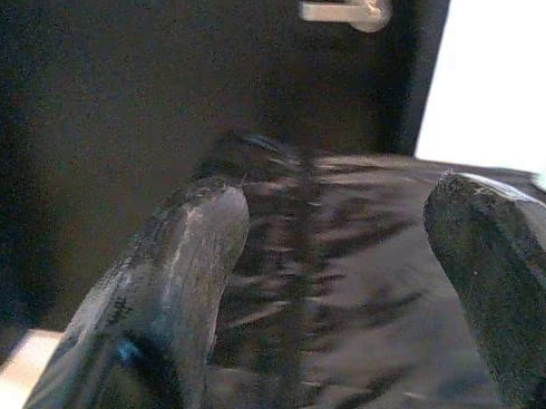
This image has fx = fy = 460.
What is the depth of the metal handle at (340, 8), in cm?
67.5
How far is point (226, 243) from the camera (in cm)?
8.7
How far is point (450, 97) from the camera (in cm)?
63.9
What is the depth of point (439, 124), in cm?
64.9
